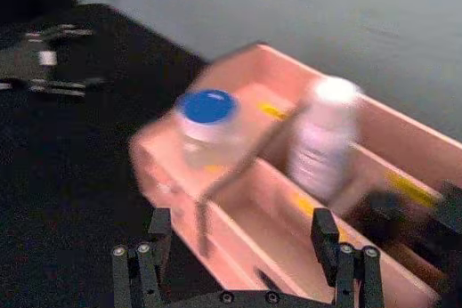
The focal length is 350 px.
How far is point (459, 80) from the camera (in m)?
0.35
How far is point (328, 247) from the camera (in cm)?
14.2
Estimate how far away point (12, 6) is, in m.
0.89
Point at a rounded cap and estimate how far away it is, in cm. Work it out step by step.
Position in the image: (206, 112)
Edges: (176, 110), (234, 119)
Apparent size = √((234 - 176)² + (119 - 110)²) = 59 px
Actual size ≈ 5.2 cm
Distance = focal length × actual size / apparent size = 350 × 5.2 / 59 = 30.8 cm
